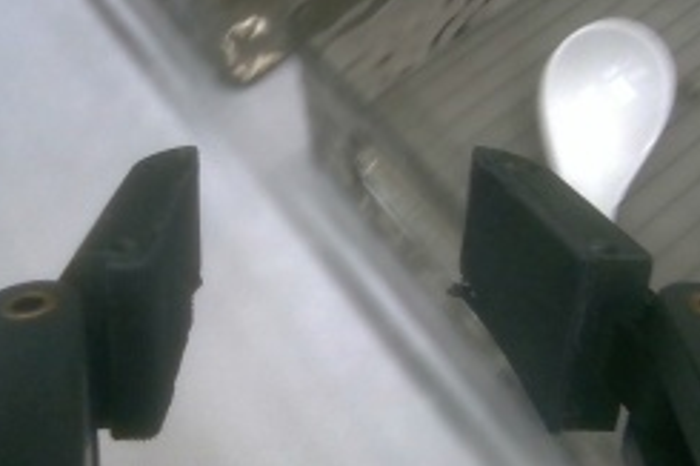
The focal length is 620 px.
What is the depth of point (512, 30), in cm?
25.9
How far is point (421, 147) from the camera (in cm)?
24.0
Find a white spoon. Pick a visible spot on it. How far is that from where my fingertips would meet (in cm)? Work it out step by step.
Where the fingertips would meet: at (325, 188), depth ≈ 11.2 cm
White spoon: at (607, 87), depth ≈ 22.0 cm
Forward = object depth - fingertip depth = 22.0 - 11.2 = 10.8 cm
Right of the fingertips ≈ 10.9 cm
Down from the fingertips ≈ -3.0 cm
Total distance = √(forward² + right² + down²) = √(10.8² + 10.9² + (-3.0)²) = 15.6 cm
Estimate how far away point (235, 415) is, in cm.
20.4
